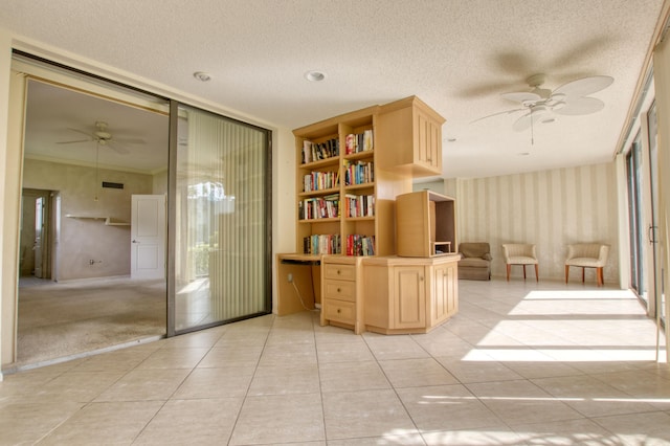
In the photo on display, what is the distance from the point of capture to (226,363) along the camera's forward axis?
259cm

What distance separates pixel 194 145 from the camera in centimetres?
356

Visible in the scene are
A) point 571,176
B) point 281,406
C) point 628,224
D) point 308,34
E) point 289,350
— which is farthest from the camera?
point 571,176

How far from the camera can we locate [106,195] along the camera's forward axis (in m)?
7.71

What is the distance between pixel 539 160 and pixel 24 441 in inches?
315

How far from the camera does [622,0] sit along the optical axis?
81.0 inches

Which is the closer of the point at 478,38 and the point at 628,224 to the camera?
the point at 478,38

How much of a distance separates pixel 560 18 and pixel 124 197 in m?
9.04

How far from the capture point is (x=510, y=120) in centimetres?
425

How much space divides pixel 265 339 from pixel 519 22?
346cm

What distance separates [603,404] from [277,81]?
3510 mm

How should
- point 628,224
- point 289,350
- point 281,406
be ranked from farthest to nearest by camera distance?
point 628,224 → point 289,350 → point 281,406

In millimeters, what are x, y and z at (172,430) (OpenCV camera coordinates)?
(-868, 1109, 1678)

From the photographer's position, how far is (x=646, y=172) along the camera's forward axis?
3834 mm

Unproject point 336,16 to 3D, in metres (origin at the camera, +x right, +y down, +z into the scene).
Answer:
(0.01, -1.44, 2.19)

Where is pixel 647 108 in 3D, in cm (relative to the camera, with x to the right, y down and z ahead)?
(367, -135, 369)

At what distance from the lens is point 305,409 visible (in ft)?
6.14

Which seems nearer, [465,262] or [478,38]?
[478,38]

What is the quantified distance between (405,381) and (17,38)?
12.7 feet

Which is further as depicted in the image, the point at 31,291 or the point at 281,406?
the point at 31,291

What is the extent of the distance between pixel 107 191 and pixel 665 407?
974 cm

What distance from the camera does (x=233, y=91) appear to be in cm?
333

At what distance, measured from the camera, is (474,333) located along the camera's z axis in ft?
11.0
